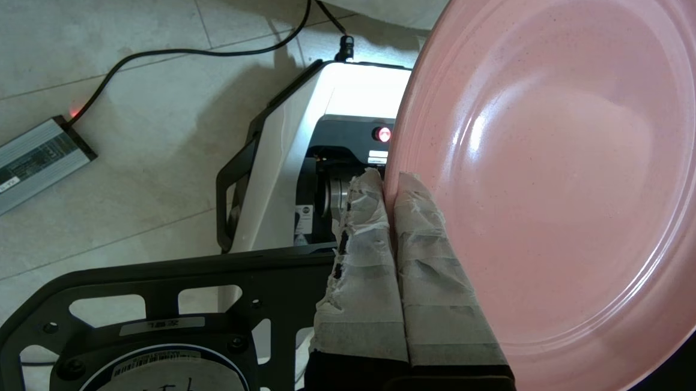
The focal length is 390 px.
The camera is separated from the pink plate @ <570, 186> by 17.7 centimetres.
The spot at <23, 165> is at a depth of 72.2 centimetres.
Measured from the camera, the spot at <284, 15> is 83.9 centimetres away.
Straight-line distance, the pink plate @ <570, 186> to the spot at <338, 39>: 80.3 centimetres.
